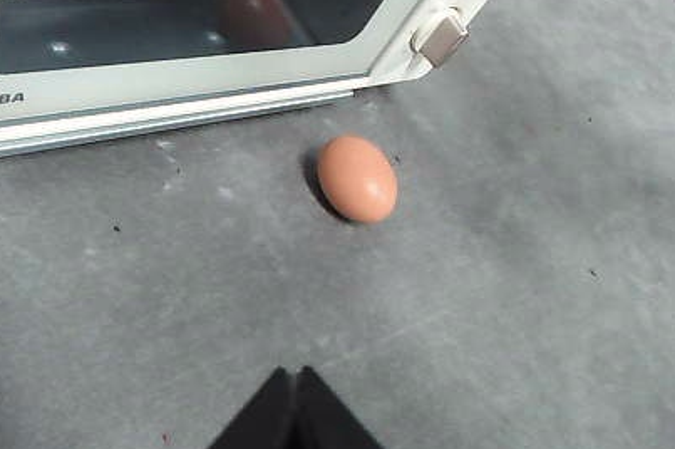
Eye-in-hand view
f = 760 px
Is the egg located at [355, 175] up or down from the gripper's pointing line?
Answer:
down
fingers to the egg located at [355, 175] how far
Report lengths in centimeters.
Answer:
33.4
